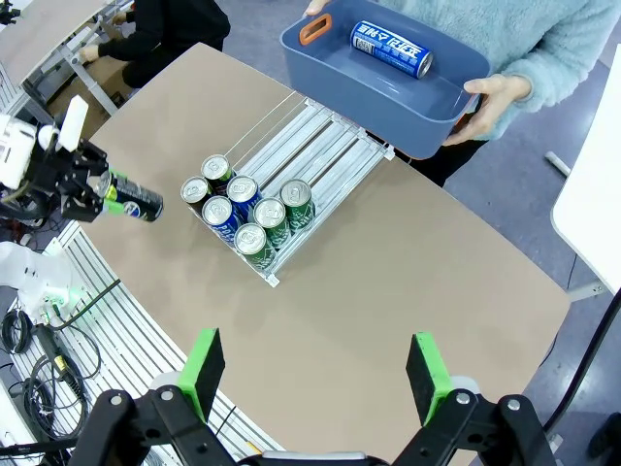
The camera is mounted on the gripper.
Q1. For my lab report, what is the width of the green can at 296,194 in centimetres? Format: JSON
A1. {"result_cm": 4.7}

